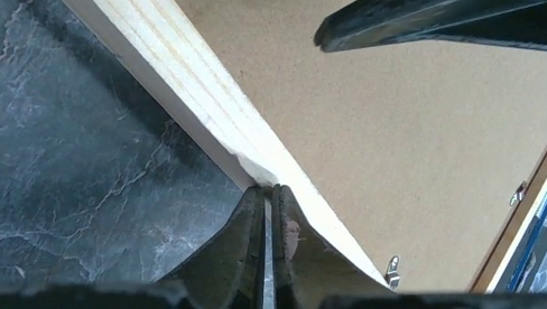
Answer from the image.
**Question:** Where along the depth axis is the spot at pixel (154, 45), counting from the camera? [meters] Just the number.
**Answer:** 0.107

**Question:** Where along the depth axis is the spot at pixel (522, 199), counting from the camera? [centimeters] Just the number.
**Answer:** 34.8

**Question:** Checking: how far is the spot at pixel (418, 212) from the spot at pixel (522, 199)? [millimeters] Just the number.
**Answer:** 149

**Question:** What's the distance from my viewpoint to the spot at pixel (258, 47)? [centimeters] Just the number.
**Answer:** 14.2

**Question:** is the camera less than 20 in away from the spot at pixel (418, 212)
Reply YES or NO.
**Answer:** YES

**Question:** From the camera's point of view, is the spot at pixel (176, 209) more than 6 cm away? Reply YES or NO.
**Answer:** YES

